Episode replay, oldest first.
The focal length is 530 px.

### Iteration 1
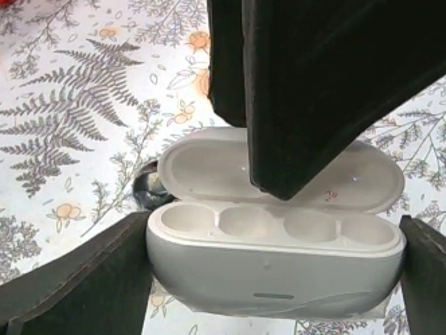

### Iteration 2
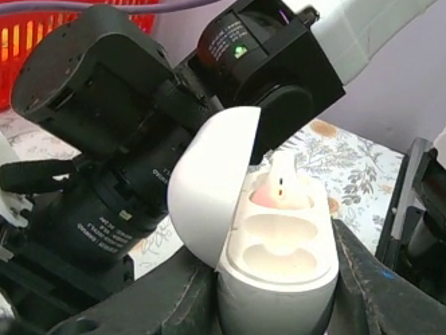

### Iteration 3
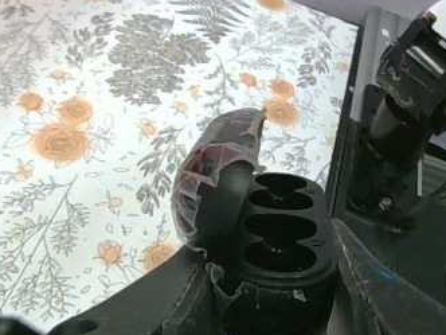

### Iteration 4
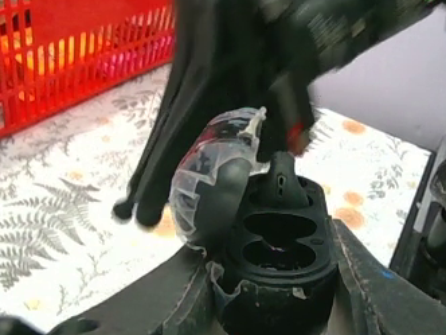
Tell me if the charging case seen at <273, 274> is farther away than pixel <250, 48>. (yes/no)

No.

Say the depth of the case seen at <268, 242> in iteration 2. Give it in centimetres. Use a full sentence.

From the look of it, the case seen at <268, 242> in iteration 2 is 10.5 cm from the camera.

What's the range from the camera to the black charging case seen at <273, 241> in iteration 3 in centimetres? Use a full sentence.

The z-distance from the camera to the black charging case seen at <273, 241> in iteration 3 is 11.5 cm.

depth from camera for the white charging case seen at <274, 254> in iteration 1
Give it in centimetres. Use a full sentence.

From the lens, the white charging case seen at <274, 254> in iteration 1 is about 12.6 cm away.

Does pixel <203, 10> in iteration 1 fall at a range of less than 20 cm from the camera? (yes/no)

No.

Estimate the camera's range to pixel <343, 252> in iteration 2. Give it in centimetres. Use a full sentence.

The distance between the lens and pixel <343, 252> in iteration 2 is 11.4 cm.

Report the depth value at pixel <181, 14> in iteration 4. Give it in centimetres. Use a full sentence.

Measured from the camera, pixel <181, 14> in iteration 4 is 26.8 cm away.

